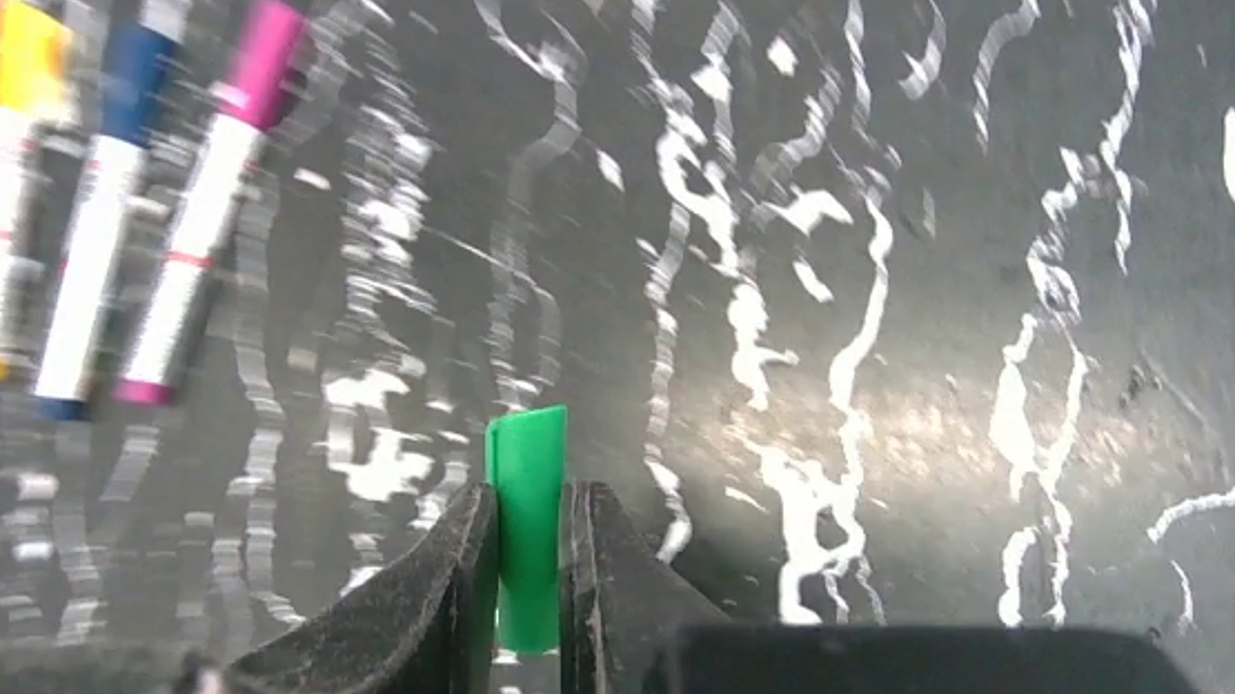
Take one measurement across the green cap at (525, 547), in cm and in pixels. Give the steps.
Physical span ≈ 4.1 cm
Edge pixels: (525, 410), (525, 652)
Span in pixels = 652 − 410 = 242 px
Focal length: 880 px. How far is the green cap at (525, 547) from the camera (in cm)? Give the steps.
Depth = focal length × physical span / span in pixels = 880 × 4.1 / 242 = 14.9 cm
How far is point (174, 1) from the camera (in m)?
0.31
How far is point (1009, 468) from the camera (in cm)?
22.4
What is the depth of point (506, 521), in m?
0.15
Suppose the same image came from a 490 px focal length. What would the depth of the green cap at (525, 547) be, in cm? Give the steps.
Depth = focal length × physical span / span in pixels = 490 × 4.1 / 242 = 8.3 cm
